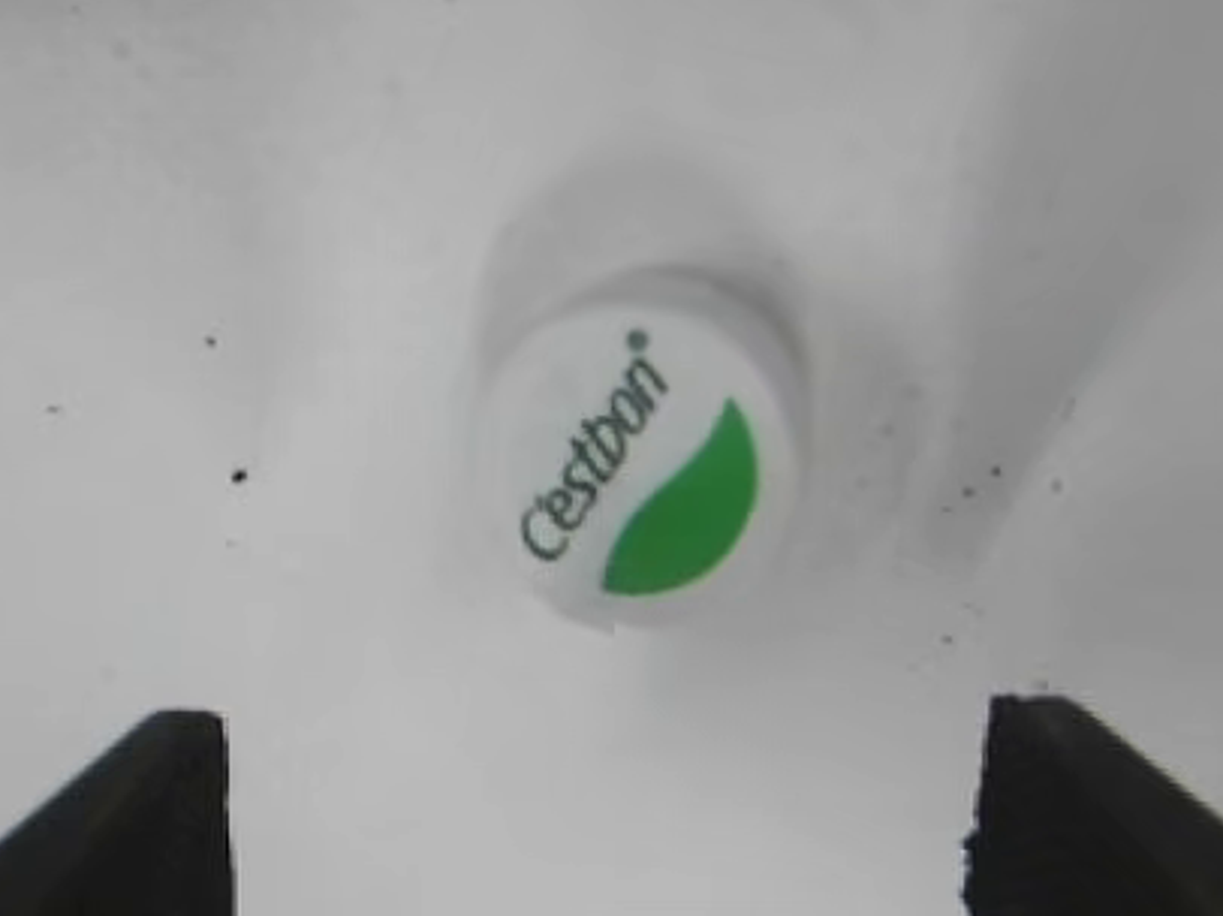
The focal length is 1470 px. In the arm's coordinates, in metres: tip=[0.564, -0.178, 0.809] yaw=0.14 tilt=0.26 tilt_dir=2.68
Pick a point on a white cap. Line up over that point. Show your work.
White cap: at (643, 456)
Going straight down, the gripper lands at: (663, 682)
Error right in the image ≈ 0.000 m
Error up in the image ≈ 0.026 m
Image right, in the arm's axes = (cos(yaw), sin(yaw)) = (cos(0.14), sin(0.14)) = (0.990, 0.140)
Image up, in the arm's axes = (-sin(yaw), cos(yaw)) = (-0.140, 0.990)
Move = error right × image right + error up × image up = 0.000 × (0.990, 0.140) + 0.026 × (-0.140, 0.990) = (-0.004, 0.026) m
Goal = tip + move = (0.564, -0.178) + (-0.004, 0.026) = (0.560, -0.152) m
Distance to move = √((-0.004)² + 0.026²) = 0.026 m
Lined up already (within 0.02 m)? 0.026 ≥ 0.02, so no
